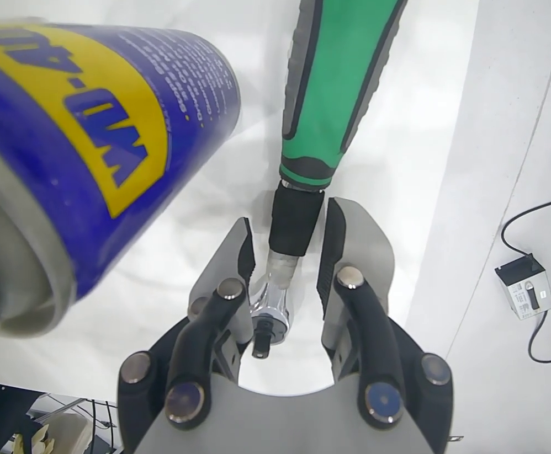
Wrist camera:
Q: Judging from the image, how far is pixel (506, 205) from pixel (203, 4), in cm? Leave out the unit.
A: 94.2
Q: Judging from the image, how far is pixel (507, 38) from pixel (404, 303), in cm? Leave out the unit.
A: 72.2
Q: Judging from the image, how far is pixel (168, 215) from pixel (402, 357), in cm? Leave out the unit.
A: 12.4
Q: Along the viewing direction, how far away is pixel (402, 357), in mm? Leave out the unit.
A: 72
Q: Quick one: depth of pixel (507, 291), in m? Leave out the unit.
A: 0.809
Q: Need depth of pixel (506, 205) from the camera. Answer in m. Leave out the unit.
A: 0.716
